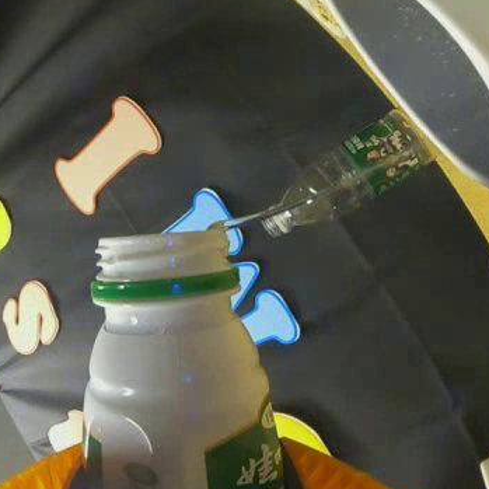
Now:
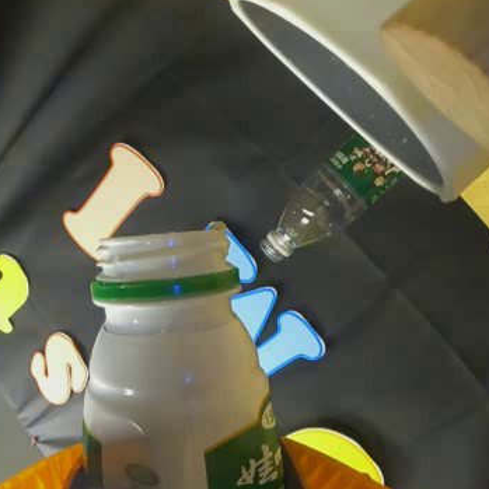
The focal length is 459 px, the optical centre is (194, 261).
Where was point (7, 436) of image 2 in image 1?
out of view
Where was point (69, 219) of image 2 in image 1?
[61, 166]
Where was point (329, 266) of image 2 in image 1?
[316, 250]
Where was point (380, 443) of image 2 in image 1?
[340, 437]
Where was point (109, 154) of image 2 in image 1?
[112, 107]
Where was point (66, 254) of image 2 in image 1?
[53, 201]
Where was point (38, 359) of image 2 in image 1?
[11, 305]
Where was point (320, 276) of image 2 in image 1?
[305, 259]
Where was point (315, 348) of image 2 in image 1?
[290, 332]
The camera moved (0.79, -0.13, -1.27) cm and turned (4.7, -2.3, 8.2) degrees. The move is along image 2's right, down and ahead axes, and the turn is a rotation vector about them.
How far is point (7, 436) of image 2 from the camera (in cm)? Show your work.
In image 1: out of view, so can't triangulate
Estimated depth ~ 131.7 cm
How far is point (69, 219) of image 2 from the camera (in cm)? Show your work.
In image 1: (61, 166)
Lens distortion: too large to triangulate
Estimated depth ~ 106.3 cm
